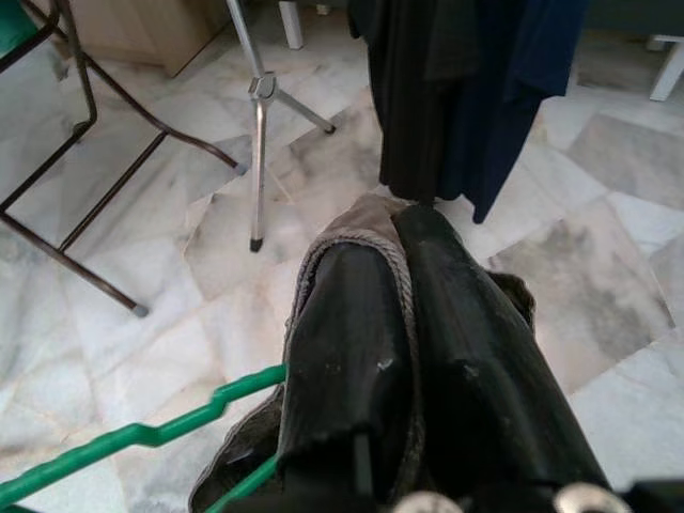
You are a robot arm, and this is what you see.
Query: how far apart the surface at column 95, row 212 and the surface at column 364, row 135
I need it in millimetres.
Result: Approx. 715 millimetres
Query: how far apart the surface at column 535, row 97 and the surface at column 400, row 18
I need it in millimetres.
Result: Approx. 207 millimetres
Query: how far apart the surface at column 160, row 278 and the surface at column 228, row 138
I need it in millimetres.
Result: Approx. 489 millimetres
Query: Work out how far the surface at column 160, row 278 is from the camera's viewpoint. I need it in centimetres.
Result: Approx. 101.5 centimetres
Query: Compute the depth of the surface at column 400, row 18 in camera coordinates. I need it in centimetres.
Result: Approx. 57.5 centimetres
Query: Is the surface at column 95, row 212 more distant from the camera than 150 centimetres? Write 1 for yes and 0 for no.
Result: 0
